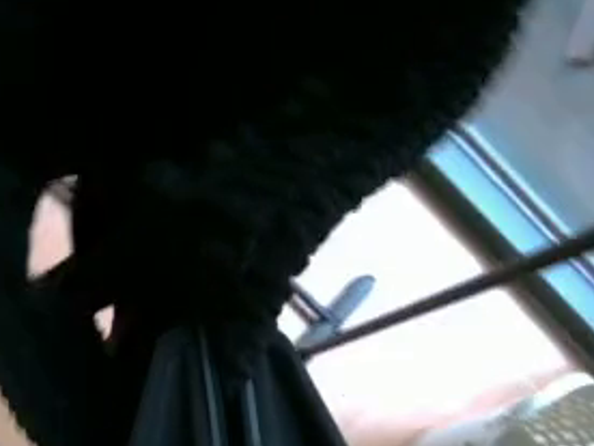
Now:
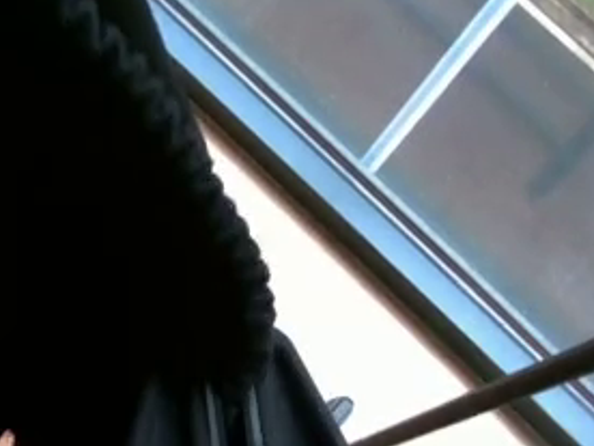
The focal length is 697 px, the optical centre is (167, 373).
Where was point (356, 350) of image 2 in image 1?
[379, 228]
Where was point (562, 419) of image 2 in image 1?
[569, 295]
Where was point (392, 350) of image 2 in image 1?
[414, 228]
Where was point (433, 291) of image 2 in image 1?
[456, 172]
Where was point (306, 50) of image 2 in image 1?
out of view
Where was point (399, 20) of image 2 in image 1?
out of view
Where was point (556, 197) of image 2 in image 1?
[585, 78]
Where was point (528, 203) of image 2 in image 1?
[556, 84]
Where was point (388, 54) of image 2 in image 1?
out of view
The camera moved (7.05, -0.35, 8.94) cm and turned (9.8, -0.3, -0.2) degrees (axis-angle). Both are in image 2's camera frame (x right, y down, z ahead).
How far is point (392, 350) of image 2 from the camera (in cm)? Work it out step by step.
In image 1: (414, 228)
Lens distortion: small
With the camera's turn undone = (414, 228) rotated by (-9.8, 0.3, 0.2) degrees = (413, 350)
Shift in x = 413 - 392 = 21 px
Pixels from centre = 413 - 167 = 246 px
Depth = (focal length · move right - pixels from centre · move ahead) / shift = (697 · 7.05 - 246 · 8.94) / 21 = (4913.85 - 2199.24) / 21 = 2714.61 / 21 = 129.3 cm
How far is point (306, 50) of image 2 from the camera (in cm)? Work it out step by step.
In image 1: out of view, so can't triangulate
Depth ≈ 119.3 cm
